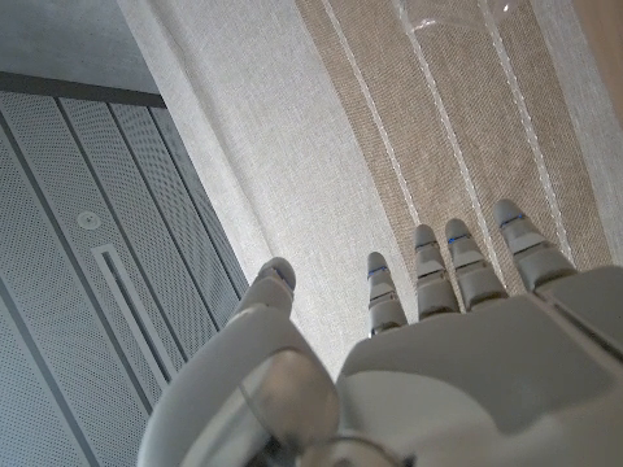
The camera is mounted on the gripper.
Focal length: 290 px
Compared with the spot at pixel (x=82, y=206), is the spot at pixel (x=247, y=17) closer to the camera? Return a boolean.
true
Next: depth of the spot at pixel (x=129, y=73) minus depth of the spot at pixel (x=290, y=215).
approximately 76.9 centimeters
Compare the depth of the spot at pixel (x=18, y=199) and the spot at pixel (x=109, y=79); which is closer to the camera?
the spot at pixel (x=18, y=199)
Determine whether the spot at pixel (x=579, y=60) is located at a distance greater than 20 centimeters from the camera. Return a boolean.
true
